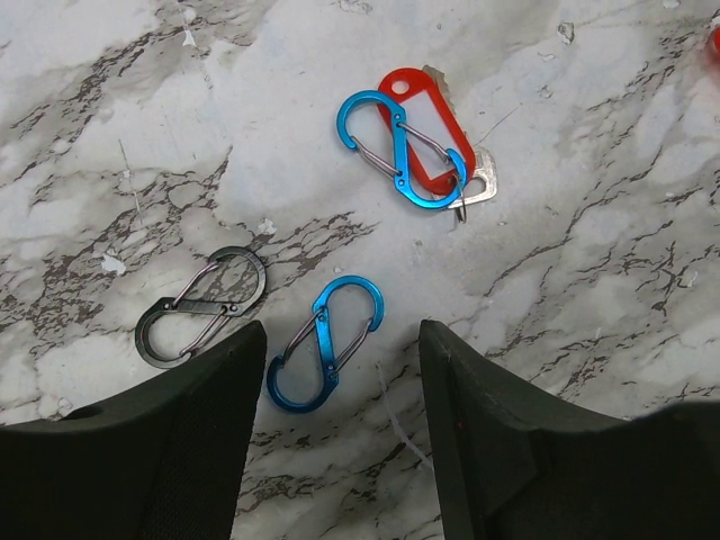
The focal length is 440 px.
From the camera, how far is the blue clip @ <325, 360> (millimetres)? Format: JSON
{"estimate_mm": 149}
Need the left-right offset of the blue clip @ <325, 360> wrt the fingertips. Measure in millimetres. Format: JSON Count right as positive.
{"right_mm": -6}
